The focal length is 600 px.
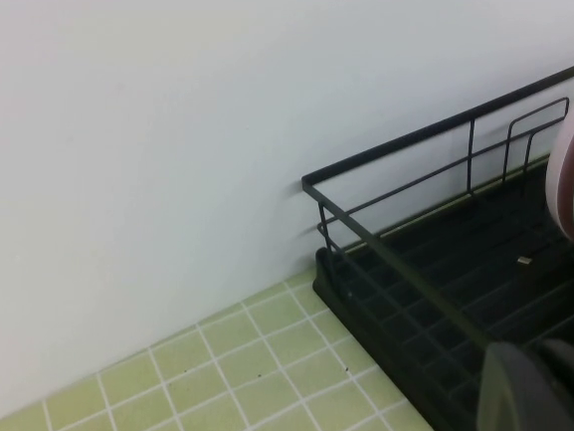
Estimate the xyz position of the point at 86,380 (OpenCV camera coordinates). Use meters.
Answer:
(-0.183, 0.151, 0.550)

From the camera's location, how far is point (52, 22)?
0.368 m

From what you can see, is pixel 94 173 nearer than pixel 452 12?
Yes

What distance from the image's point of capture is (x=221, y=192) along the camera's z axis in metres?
0.513

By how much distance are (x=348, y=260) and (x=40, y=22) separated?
13.28 inches

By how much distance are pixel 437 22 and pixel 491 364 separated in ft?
1.577

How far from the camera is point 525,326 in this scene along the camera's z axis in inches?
21.06

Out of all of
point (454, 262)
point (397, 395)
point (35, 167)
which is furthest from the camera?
point (454, 262)

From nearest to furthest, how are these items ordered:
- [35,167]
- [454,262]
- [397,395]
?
1. [35,167]
2. [397,395]
3. [454,262]

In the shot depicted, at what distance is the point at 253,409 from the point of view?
1.662 ft

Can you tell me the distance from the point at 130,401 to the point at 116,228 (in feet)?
0.525

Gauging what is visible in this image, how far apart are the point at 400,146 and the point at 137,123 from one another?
0.268 m

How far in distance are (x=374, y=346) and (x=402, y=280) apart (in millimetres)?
94

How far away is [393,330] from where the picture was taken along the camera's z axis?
543 millimetres

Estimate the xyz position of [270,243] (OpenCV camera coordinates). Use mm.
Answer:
(-16, 27, 581)

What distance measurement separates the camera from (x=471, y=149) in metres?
0.654

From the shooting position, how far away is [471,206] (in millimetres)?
679

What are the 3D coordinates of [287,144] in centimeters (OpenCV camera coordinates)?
(0.1, -6.1, 52.2)

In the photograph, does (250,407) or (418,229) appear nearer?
(250,407)

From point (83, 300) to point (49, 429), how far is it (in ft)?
0.386

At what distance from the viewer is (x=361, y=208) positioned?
0.616m

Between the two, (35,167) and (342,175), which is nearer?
(35,167)

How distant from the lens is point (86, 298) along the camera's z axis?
0.502m
